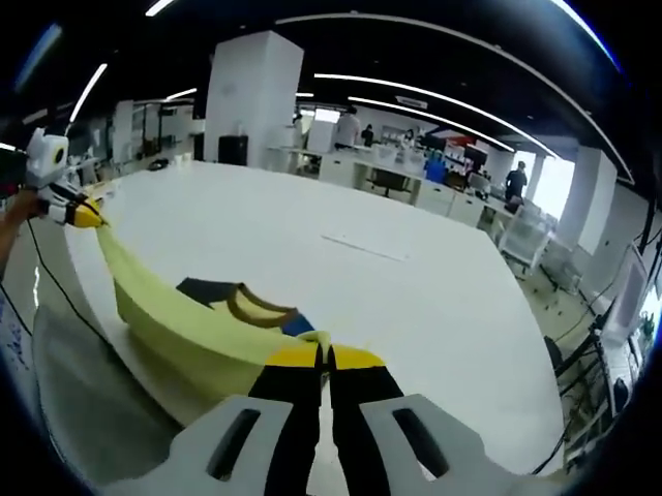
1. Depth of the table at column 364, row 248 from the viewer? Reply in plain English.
The picture puts the table at column 364, row 248 at a depth of 0.62 metres.
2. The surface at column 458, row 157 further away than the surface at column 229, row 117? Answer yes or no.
yes
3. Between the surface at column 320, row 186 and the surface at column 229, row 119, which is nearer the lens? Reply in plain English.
Comparing the surface at column 229, row 119 and the surface at column 320, row 186, the smaller distance from the camera belongs to the surface at column 320, row 186.
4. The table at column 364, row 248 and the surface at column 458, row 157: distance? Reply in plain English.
Straight-line distance, the table at column 364, row 248 to the surface at column 458, row 157: 5.31 metres.
